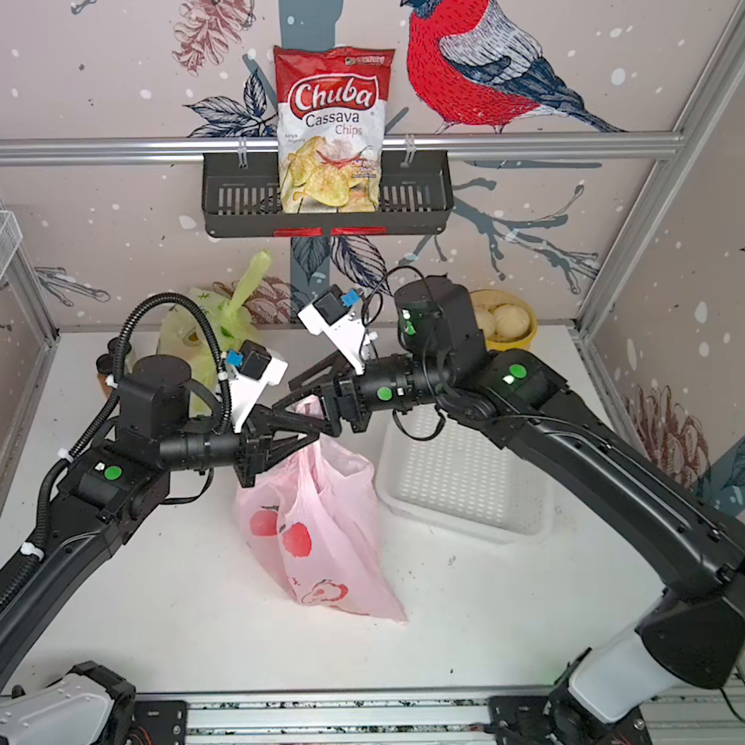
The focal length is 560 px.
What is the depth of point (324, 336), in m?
0.59
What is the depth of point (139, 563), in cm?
89.6
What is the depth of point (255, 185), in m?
0.96
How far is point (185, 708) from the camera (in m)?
0.76
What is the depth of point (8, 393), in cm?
114.3
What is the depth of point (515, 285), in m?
1.22
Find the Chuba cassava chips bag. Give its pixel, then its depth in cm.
(329, 153), 86.6 cm
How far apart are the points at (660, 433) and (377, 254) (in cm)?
63.0
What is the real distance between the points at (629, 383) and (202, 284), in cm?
89.7
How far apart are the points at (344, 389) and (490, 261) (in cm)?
76.0
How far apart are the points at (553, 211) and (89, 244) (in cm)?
91.6
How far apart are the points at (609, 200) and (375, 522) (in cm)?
80.8
